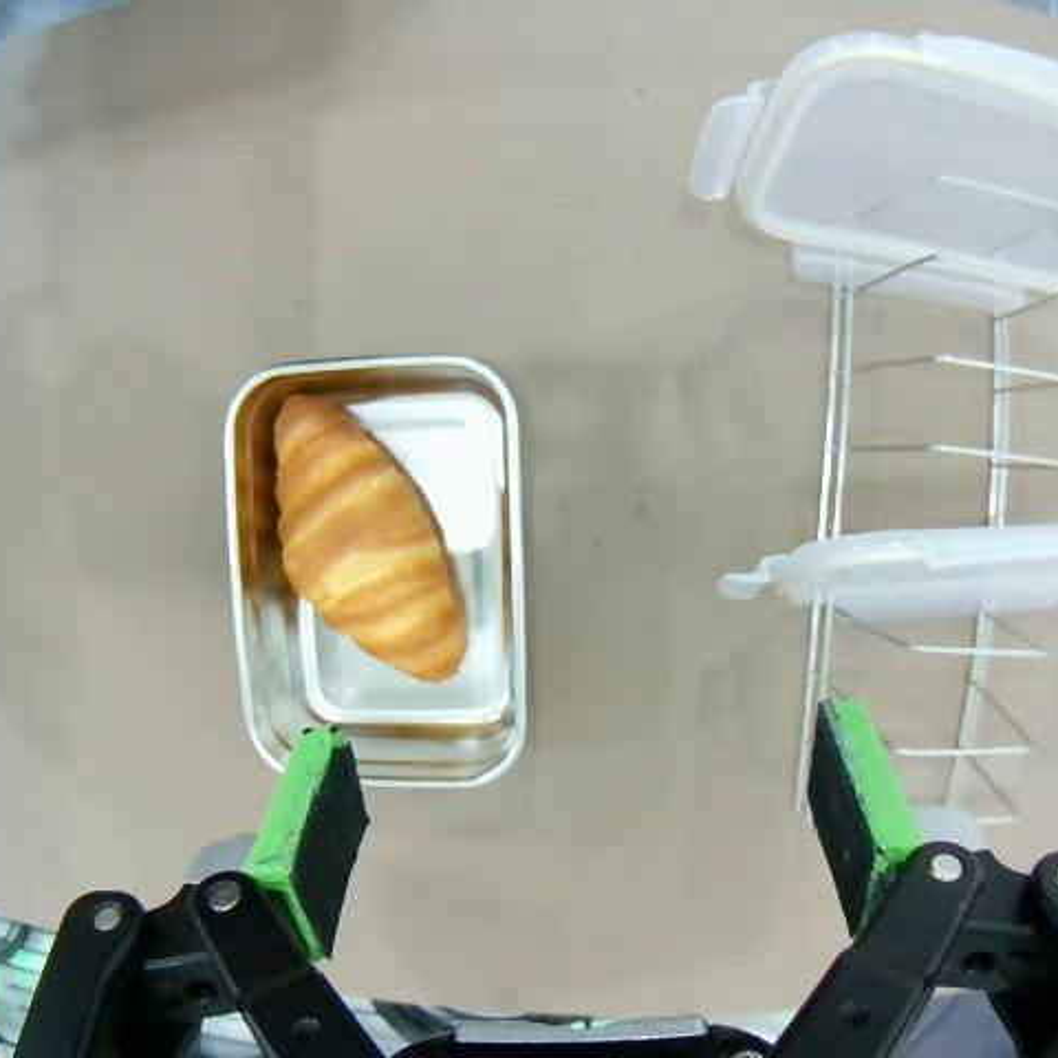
Input: Not the length, the width: how wide is the golden croissant? Use m. Return JSON.
Output: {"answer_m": 0.070}
Input: Between the lid near (999,164) and the golden croissant near (362,541), how far is it? Use m. Return JSON.
Output: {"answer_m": 0.298}
Input: Next: overall length of the golden croissant. Use m. Return JSON.
Output: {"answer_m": 0.132}
Input: Find the depth of the lid near (999,164). Use m. Return JSON.
Output: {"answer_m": 0.243}
